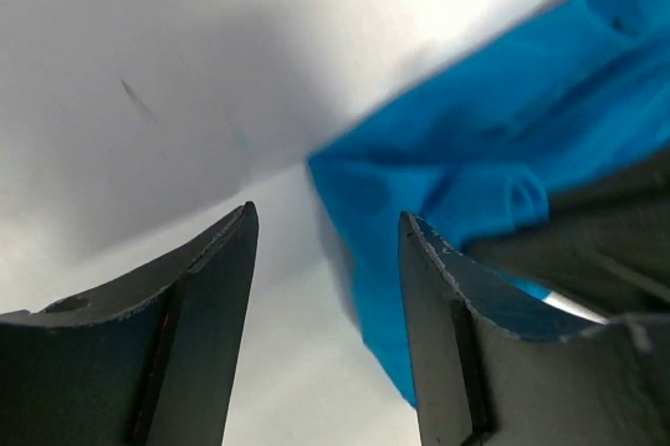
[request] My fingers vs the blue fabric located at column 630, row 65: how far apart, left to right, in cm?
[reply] right: 13.8
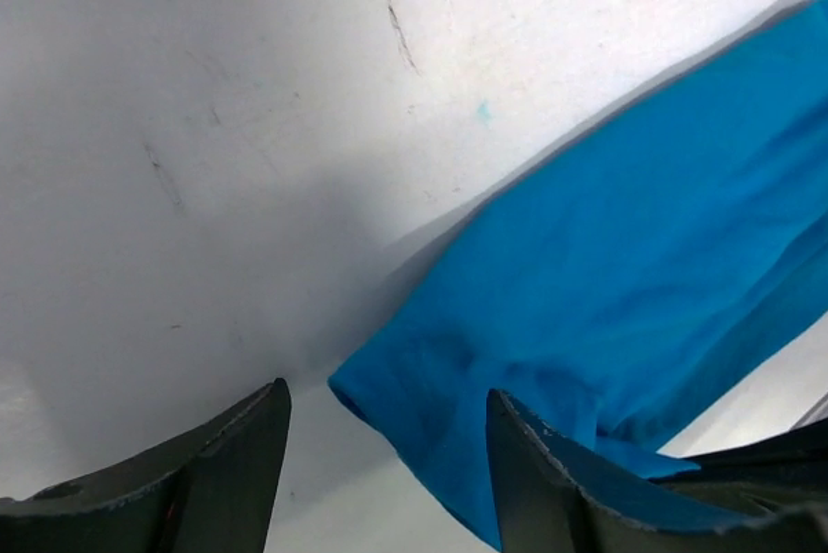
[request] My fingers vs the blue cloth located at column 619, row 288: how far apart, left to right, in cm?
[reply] right: 8.4
